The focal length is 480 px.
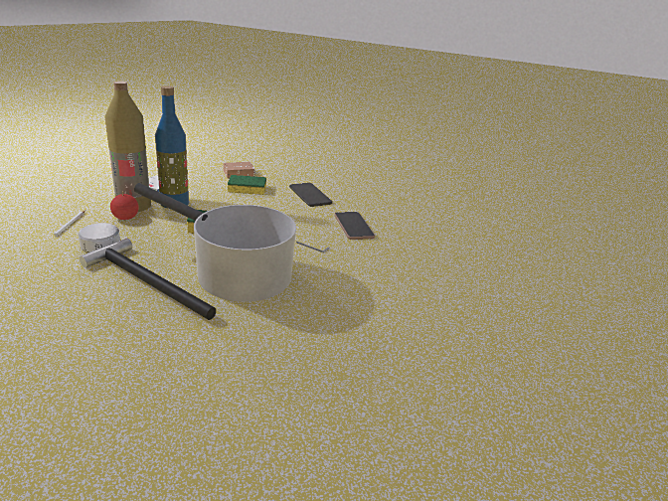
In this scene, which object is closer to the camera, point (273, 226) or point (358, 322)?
point (358, 322)

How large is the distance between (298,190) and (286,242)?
531 millimetres

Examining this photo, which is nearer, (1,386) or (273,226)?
(1,386)

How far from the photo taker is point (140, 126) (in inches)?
44.05

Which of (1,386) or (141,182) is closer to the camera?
(1,386)

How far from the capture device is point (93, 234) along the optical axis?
3.299 ft

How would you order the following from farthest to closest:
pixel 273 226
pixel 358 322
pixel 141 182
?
pixel 141 182
pixel 273 226
pixel 358 322

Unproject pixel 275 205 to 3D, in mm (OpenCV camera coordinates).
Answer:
(-162, -124, 1316)

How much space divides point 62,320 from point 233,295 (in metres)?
0.300

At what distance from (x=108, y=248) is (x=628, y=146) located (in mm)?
2177

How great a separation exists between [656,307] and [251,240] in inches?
33.46

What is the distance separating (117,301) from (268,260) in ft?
0.956

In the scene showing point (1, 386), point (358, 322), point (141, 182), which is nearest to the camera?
point (1, 386)

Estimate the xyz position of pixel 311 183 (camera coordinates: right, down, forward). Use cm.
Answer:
(-7.1, -20.4, 146.2)

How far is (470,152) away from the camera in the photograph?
1.926 m

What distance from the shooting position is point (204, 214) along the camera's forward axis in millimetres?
964

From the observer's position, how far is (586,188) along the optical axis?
1671 millimetres

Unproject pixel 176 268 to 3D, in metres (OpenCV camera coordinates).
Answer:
(-0.331, 0.038, 0.984)

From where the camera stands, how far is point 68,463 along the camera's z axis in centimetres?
57.2

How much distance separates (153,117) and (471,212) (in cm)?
137.1

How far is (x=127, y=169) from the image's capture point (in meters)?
1.137

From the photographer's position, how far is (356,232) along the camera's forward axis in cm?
120.0

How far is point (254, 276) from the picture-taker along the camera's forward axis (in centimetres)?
88.6
